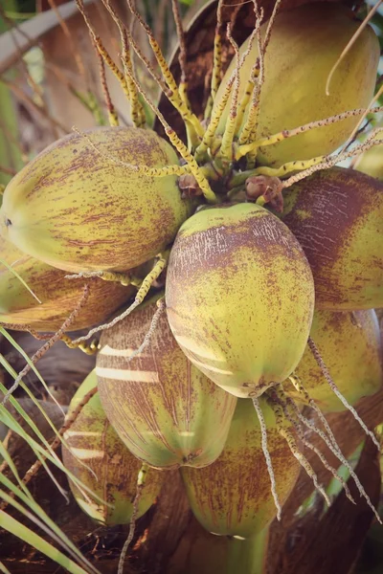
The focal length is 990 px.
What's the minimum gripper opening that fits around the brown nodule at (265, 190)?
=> around 3.6 centimeters
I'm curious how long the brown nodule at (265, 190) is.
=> around 5.1 centimeters
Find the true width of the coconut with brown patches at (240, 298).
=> around 16.2 centimeters
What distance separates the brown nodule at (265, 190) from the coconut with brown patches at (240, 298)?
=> around 19.2 centimeters
